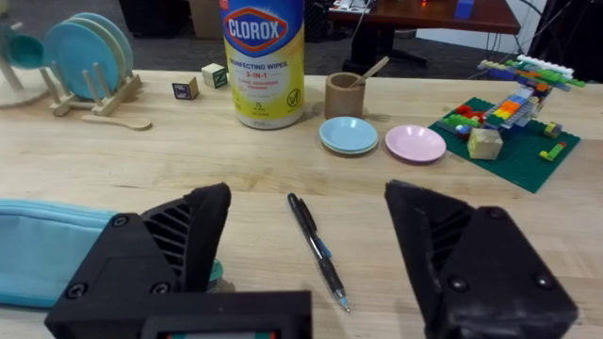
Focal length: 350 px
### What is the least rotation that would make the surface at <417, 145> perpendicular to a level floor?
Approximately 86 deg.

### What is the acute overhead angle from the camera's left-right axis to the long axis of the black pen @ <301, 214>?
Approximately 69 deg.

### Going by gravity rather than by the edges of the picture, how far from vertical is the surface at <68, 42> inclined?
Approximately 10 deg.

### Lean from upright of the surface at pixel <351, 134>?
Approximately 86 deg.

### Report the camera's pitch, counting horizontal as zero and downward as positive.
Approximately 41 deg.

